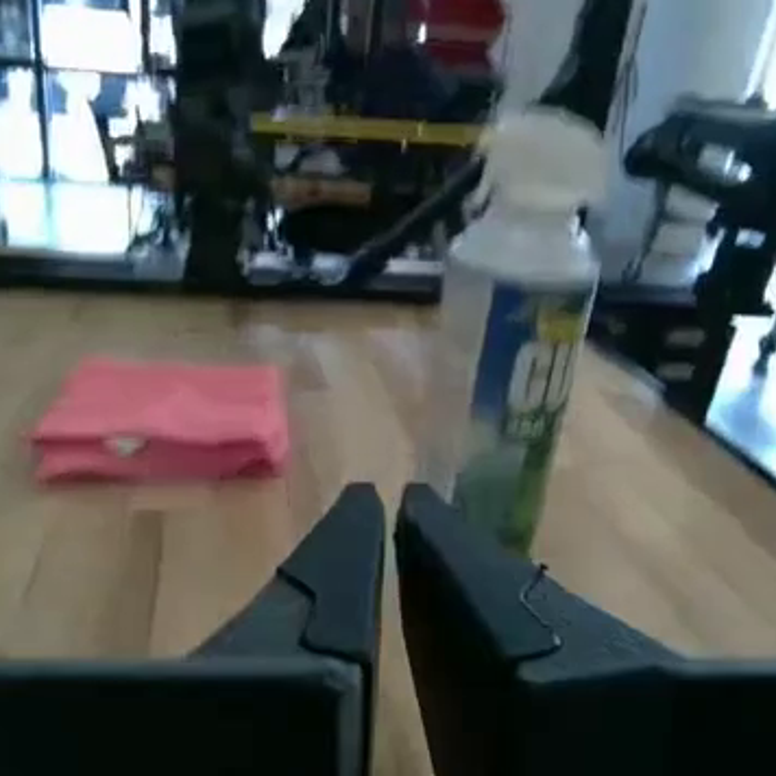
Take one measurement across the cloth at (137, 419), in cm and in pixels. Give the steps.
Physical size: about 14.4 cm
Endpoints: (40, 419), (286, 419)
Size in the image = 286 - 40 = 246 px
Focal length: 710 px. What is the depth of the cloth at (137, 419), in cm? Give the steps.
Depth = focal length * physical size / size in the image = 710 * 14.4 / 246 = 41.6 cm
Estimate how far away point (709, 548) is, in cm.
35.8
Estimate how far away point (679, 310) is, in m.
0.741
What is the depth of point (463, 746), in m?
0.071
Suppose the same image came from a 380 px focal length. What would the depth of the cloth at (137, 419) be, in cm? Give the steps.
Depth = focal length * physical size / size in the image = 380 * 14.4 / 246 = 22.2 cm
